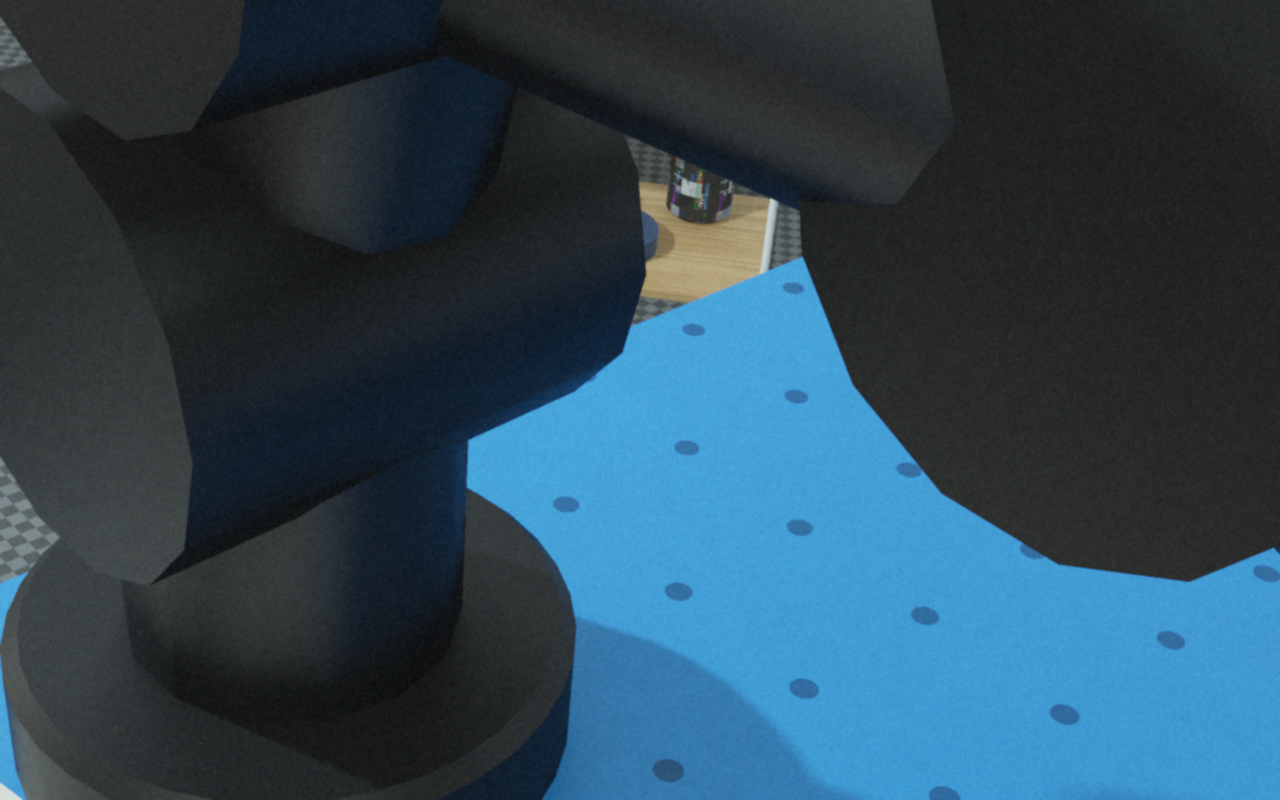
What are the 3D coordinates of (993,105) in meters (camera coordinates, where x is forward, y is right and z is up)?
(0.256, 0.048, 0.040)

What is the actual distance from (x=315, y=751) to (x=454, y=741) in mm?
29

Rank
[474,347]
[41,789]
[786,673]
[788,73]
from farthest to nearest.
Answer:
[786,673], [41,789], [474,347], [788,73]

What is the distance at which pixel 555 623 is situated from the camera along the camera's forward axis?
0.43m

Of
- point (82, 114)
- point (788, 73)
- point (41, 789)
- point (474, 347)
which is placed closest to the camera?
point (788, 73)

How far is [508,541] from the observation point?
456 millimetres

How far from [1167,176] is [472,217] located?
14.6 cm

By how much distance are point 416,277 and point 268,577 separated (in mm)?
76

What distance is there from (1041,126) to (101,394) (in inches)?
6.89

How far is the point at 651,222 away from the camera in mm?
2162

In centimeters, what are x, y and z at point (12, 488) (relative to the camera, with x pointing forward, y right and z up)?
(171.7, -57.4, -8.1)

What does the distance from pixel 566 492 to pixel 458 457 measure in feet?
0.45

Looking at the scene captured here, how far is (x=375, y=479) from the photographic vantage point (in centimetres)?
37.2

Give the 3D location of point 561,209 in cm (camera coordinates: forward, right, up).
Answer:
(36.1, -1.5, 3.7)

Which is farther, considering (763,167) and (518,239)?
(518,239)

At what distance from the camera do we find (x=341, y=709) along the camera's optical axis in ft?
1.32

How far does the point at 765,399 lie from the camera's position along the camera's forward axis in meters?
0.58

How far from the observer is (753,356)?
1.971ft

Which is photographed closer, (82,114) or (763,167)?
(763,167)

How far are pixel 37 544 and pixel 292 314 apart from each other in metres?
1.42

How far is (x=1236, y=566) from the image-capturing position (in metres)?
0.53

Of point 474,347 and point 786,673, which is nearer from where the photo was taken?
point 474,347

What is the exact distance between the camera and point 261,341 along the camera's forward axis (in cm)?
32.0
